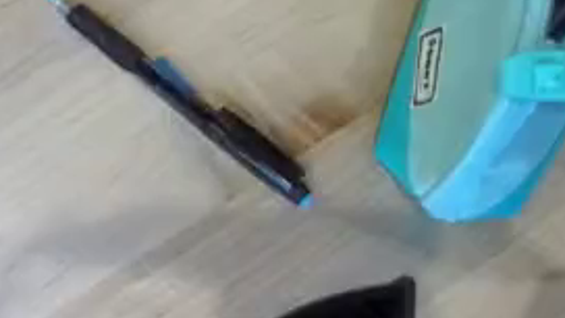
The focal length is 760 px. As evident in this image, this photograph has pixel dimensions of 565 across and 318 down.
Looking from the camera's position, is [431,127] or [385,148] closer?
[431,127]

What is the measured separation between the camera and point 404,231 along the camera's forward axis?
13.96 inches

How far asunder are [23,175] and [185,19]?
0.099 metres

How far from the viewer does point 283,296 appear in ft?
1.139

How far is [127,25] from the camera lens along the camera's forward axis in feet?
1.197

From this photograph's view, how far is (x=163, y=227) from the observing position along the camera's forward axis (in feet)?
1.149

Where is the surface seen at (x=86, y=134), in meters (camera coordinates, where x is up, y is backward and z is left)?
(0.010, -0.356, 0.084)

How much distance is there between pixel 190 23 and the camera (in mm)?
367

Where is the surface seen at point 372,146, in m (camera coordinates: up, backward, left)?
(0.006, -0.360, -0.043)

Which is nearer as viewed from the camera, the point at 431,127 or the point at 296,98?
the point at 431,127

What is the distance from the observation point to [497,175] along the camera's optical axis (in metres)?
0.310

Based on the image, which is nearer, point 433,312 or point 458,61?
point 458,61

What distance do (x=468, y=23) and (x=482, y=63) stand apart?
23mm

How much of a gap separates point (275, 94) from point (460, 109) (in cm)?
9.9

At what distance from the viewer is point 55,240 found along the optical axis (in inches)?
13.68

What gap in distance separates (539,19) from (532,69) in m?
0.022

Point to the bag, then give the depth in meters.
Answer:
(485, 69), 0.283 meters

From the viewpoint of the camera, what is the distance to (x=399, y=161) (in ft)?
1.119
